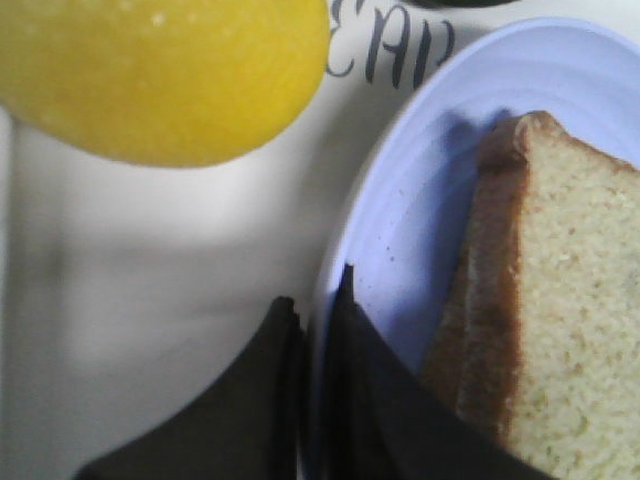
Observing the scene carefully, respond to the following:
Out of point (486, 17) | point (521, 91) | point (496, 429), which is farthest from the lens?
point (486, 17)

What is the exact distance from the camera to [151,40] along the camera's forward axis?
0.275ft

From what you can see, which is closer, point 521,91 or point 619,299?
point 619,299

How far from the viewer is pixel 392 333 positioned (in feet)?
0.569

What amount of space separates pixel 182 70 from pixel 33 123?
0.031 m

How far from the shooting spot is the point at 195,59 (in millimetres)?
88

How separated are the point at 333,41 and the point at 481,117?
60 millimetres

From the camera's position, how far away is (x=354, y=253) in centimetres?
16.4

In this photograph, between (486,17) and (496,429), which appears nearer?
(496,429)

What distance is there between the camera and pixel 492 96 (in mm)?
187

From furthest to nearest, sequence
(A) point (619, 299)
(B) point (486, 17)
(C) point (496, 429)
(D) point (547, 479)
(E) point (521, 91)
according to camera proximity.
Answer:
(B) point (486, 17), (E) point (521, 91), (A) point (619, 299), (C) point (496, 429), (D) point (547, 479)

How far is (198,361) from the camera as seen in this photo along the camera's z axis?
137mm

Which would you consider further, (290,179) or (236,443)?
(290,179)

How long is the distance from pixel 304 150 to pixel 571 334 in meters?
0.092

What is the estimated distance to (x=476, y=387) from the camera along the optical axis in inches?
5.83

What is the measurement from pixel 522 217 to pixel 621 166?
0.049 m

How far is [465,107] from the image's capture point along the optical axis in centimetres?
18.4

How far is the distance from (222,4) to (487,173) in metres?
0.116

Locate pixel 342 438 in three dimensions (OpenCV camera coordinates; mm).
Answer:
(4, 33, 91)

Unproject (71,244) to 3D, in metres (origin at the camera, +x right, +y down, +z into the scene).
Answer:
(-0.055, 0.001, 0.121)

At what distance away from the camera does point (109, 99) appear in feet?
0.292

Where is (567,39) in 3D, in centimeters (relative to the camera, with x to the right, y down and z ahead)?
(8.1, -6.6, 17.6)

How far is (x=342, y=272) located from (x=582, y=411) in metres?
0.084
